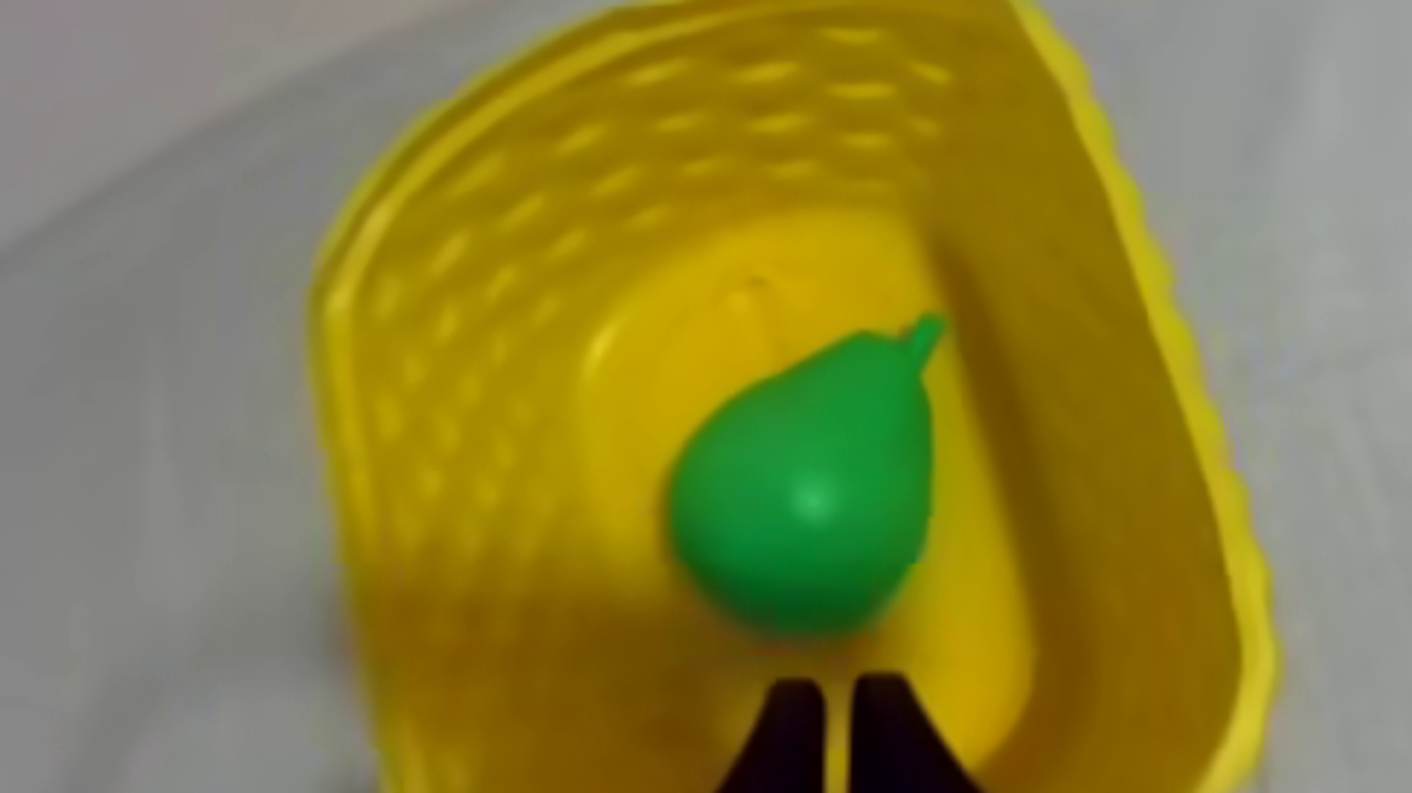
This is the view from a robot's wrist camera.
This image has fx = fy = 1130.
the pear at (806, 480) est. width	69 millimeters
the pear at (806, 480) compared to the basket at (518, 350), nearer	the pear
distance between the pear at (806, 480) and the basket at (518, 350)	108 millimeters
